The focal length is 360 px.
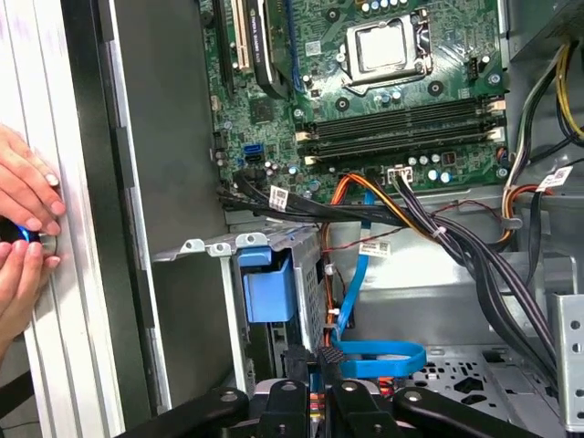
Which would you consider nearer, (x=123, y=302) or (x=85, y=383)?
(x=123, y=302)

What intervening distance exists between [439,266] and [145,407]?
25.2 cm

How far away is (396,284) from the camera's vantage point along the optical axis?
329 mm

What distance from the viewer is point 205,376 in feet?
0.901

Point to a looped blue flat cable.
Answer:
(379, 351)

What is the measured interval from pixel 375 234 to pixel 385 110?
107mm

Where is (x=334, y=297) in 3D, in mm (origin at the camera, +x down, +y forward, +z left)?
(57, 284, -34)

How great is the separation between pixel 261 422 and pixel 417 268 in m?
0.261

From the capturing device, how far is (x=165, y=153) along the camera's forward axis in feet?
0.833

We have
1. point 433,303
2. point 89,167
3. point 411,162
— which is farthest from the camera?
point 433,303

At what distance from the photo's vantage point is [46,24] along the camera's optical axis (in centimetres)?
39.6

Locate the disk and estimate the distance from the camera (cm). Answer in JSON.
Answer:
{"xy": [269, 290], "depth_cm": 18.9}

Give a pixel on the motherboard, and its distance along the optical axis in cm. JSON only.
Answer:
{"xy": [392, 83], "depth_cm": 29.6}

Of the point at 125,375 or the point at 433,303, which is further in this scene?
the point at 433,303

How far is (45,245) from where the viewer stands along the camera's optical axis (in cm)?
40.9

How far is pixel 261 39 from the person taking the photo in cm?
25.1

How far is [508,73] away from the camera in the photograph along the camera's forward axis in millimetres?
286

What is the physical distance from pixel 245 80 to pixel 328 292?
0.658 feet

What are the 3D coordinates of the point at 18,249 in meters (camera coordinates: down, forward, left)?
(0.027, 0.378, 0.287)

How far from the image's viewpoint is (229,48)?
32.3 cm
